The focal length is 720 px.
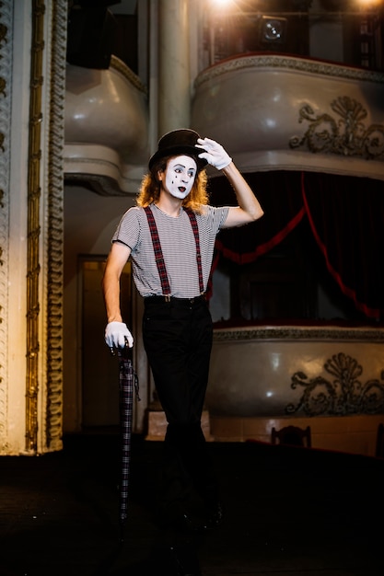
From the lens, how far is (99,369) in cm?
944

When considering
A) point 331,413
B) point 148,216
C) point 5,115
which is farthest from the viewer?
point 331,413

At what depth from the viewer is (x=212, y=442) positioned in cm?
618

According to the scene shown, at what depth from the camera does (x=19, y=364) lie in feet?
16.6

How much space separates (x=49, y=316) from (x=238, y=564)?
3407 mm

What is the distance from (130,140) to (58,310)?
3.38m

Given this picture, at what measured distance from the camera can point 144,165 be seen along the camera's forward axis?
8.72 metres

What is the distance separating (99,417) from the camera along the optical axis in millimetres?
9398

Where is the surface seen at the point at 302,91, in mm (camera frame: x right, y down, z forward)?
(1220, -2170, 7984)

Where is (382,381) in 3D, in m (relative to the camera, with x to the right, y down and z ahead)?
(2.07, 1.02, 7.87)

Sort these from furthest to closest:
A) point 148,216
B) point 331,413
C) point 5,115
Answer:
1. point 331,413
2. point 5,115
3. point 148,216

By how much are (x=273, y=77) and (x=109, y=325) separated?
602 centimetres

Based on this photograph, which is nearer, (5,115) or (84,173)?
(5,115)

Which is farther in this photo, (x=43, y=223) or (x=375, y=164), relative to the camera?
(x=375, y=164)

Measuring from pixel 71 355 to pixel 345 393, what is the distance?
3.27 m

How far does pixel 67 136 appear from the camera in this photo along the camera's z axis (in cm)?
794

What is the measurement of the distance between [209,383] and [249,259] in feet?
4.64

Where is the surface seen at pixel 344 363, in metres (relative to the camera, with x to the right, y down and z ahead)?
(1.63, 0.81, 7.71)

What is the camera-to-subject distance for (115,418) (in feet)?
31.0

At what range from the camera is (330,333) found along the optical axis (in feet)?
25.4

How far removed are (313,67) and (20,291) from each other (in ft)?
15.2

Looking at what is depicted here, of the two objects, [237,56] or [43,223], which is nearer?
[43,223]

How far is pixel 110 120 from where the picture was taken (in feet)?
26.0
